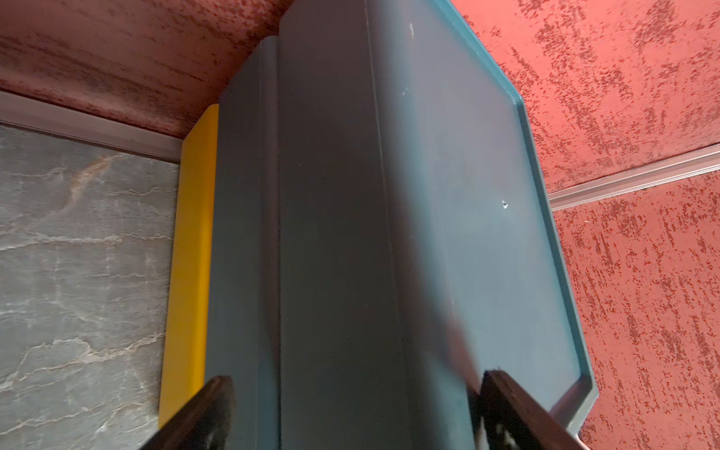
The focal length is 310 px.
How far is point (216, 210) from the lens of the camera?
7.41 inches

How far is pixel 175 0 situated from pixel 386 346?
0.199 m

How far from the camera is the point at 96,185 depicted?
217 mm

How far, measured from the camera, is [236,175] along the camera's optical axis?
174mm

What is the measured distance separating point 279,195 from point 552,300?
16.7 cm

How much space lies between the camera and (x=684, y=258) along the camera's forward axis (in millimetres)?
532

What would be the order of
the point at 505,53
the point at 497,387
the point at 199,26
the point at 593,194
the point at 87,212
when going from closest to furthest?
the point at 497,387, the point at 199,26, the point at 87,212, the point at 505,53, the point at 593,194

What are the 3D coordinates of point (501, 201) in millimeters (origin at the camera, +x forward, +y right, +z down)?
(155, 71, -11)

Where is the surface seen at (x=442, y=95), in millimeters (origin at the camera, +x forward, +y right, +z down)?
(127, 34, -50)

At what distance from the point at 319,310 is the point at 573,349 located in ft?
0.573

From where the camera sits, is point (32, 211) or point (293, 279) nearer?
point (293, 279)

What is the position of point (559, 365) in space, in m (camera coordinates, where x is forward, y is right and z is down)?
(0.164, 0.105, 0.069)

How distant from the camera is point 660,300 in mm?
548

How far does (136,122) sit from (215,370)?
217 mm

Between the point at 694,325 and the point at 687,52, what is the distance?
0.483 meters

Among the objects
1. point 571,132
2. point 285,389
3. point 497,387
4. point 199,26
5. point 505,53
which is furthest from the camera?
point 571,132

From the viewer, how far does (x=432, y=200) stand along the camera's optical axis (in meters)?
0.094

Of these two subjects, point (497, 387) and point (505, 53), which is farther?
point (505, 53)

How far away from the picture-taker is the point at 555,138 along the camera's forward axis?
0.397m

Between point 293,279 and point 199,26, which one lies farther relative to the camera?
point 199,26

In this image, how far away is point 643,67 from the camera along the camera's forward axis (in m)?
0.270

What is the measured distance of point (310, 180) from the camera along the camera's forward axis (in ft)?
0.404

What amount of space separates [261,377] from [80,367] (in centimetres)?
15.0
